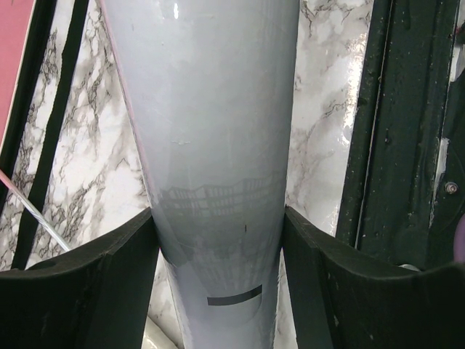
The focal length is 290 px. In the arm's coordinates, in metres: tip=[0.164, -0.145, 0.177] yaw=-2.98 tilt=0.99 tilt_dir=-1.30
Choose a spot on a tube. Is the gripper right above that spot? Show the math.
Tube: at (211, 131)
Where the gripper would land: (222, 213)
Gap right in the image ≈ 0.010 m, after correcting for the viewing angle (in raw pixels, the point is left of the landing spot)
Gap up in the image ≈ 0.027 m
Image right, in the arm's axes = (cos(yaw), sin(yaw)) = (cos(-2.98), sin(-2.98)) = (-0.987, -0.161)
Image up, in the arm's axes = (-sin(yaw), cos(yaw)) = (0.161, -0.987)
Move = gap right × image right + gap up × image up = 0.010 × (-0.987, -0.161) + 0.027 × (0.161, -0.987) = (-0.006, -0.028) m
Target = tip + move = (0.164, -0.145) + (-0.006, -0.028) = (0.158, -0.173) m
Distance to move = √((-0.006)² + (-0.028)²) = 0.029 m
Lined up (within 0.02 m)? 0.029 ≥ 0.02, so no
